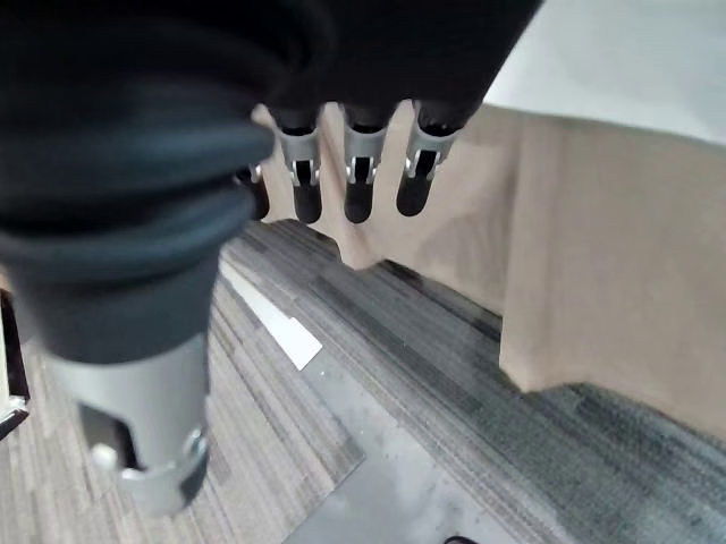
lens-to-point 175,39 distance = 4.4 cm.
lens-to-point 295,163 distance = 15.1 cm.
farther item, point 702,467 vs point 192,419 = Point 702,467.
